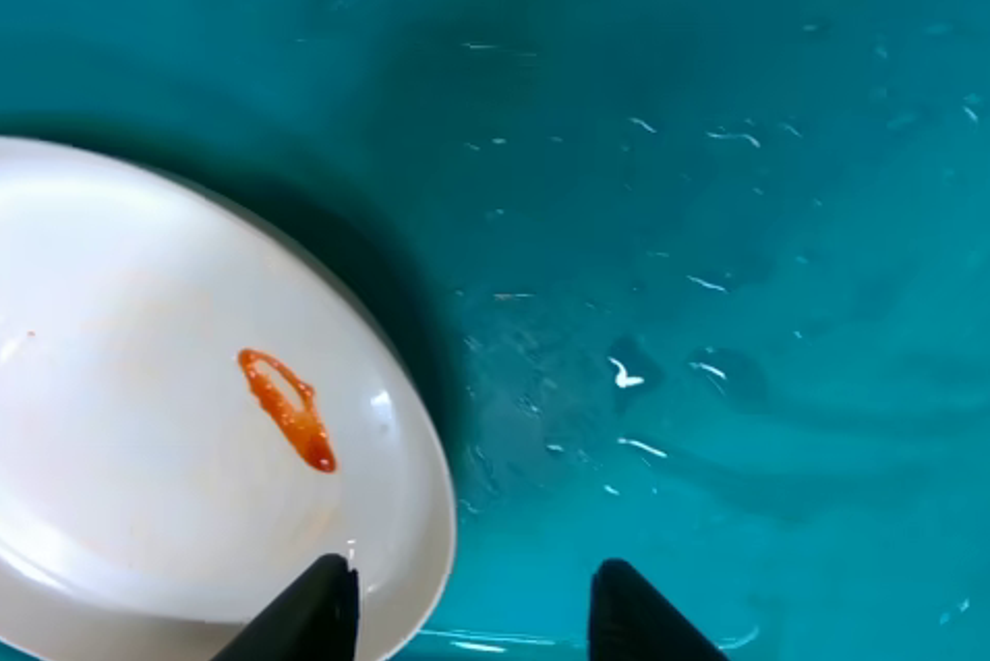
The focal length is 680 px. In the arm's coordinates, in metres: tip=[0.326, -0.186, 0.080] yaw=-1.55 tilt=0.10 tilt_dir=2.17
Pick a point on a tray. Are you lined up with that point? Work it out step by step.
Tray: pixel (802, 226)
Where the gripper would land: (499, 321)
Error right in the image: about 0.068 m
Error up in the image: about 0.029 m
Image right, in the arm's axes = (cos(yaw), sin(yaw)) = (cos(-1.55), sin(-1.55)) = (0.021, -1.000)
Image up, in the arm's axes = (-sin(yaw), cos(yaw)) = (1.000, 0.021)
Move = error right * image right + error up * image up = 0.068 * (0.021, -1.000) + 0.029 * (1.000, 0.021) = (0.030, -0.067) m
Target = tip + move = (0.326, -0.186) + (0.030, -0.067) = (0.356, -0.253) m
Distance to move = sqrt(0.030^2 + (-0.067)^2) = 0.073 m
Lined up (within 0.02 m)? 0.073 >= 0.02, so no
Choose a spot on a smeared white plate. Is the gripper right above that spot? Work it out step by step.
Smeared white plate: pixel (100, 394)
Where the gripper would land: (499, 321)
Error right in the image: about -0.112 m
Error up in the image: about -0.029 m
Image right, in the arm's axes = (cos(yaw), sin(yaw)) = (cos(-1.55), sin(-1.55)) = (0.021, -1.000)
Image up, in the arm's axes = (-sin(yaw), cos(yaw)) = (1.000, 0.021)
Move = error right * image right + error up * image up = -0.112 * (0.021, -1.000) + (-0.029) * (1.000, 0.021) = (-0.031, 0.111) m
Target = tip + move = (0.326, -0.186) + (-0.031, 0.111) = (0.295, -0.075) m
Distance to move = sqrt((-0.031)^2 + 0.111^2) = 0.115 m
Lined up (within 0.02 m)? 0.115 >= 0.02, so no
